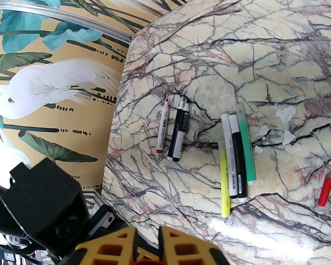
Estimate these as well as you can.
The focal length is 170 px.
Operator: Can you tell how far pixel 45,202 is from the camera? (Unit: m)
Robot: Around 0.068 meters
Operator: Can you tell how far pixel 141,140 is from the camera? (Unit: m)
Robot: Around 0.489 meters
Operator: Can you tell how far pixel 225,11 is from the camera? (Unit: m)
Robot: Around 0.300 meters
